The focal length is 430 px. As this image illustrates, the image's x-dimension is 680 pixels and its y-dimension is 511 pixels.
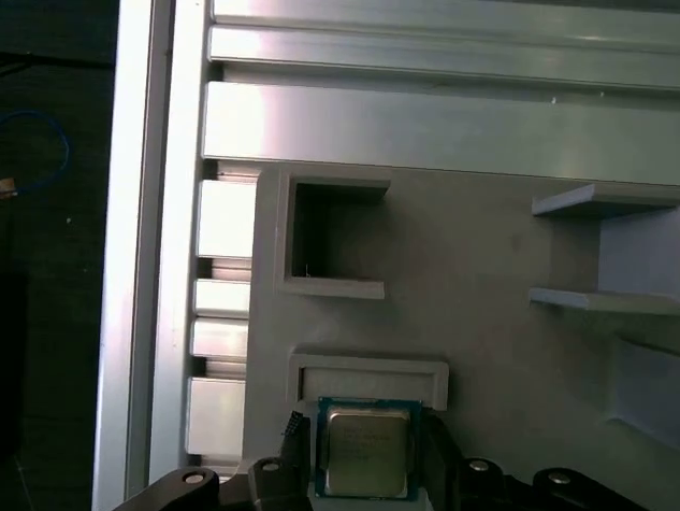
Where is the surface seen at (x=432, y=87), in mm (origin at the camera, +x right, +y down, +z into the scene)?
(38, -69, 174)

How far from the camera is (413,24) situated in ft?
0.564

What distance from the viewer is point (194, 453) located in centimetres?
17.0

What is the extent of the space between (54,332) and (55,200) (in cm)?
31.7

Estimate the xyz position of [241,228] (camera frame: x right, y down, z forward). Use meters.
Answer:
(-0.040, -0.011, 0.170)

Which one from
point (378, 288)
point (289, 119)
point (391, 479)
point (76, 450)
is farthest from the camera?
point (76, 450)

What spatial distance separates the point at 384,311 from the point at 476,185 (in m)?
0.061

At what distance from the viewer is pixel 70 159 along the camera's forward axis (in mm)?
1014

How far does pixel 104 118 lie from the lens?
39.92 inches

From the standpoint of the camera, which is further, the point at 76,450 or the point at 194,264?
the point at 76,450

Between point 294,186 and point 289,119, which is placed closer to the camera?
point 294,186

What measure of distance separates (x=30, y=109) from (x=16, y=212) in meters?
0.250

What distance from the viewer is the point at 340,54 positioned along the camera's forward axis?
17.2 centimetres

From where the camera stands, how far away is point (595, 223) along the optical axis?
164 millimetres

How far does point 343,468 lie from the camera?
149 millimetres

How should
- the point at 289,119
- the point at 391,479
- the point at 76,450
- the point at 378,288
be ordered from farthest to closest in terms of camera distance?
the point at 76,450 > the point at 289,119 > the point at 391,479 > the point at 378,288

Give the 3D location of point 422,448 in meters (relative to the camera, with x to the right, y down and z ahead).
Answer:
(0.028, 0.064, 0.140)

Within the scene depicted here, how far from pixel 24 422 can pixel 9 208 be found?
0.514 m

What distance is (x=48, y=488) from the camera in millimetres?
1005

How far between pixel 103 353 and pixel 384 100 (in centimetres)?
15.2

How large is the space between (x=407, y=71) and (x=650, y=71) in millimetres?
99

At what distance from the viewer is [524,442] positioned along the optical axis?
0.537ft

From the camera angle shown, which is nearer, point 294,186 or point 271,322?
point 294,186
